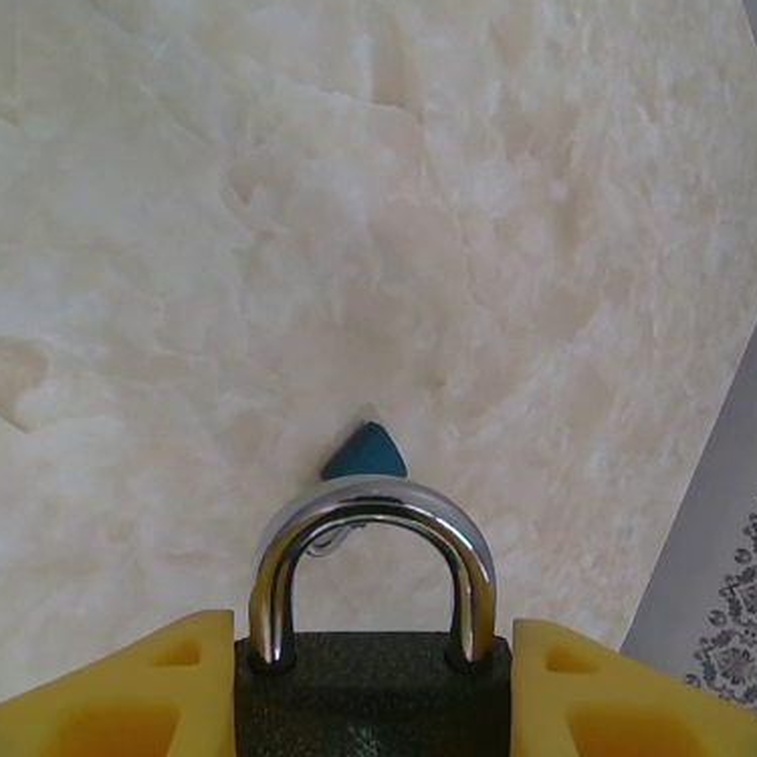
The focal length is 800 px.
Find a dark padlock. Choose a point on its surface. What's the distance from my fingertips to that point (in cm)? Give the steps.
Where the fingertips would meet: pixel (372, 665), depth ≈ 9.4 cm
Dark padlock: pixel (372, 733), depth ≈ 8.4 cm
Ahead = object depth - fingertip depth = 8.4 - 9.4 = -1.0 cm
Right of the fingertips ≈ 0.0 cm
Down from the fingertips ≈ 0.4 cm
Straight-line distance = sqrt(ahead^2 + right^2 + down^2) = sqrt((-1.0)^2 + 0.0^2 + 0.4^2) = 1.1 cm
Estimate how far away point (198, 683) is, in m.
0.075
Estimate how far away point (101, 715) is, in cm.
7.1
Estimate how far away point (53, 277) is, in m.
0.249
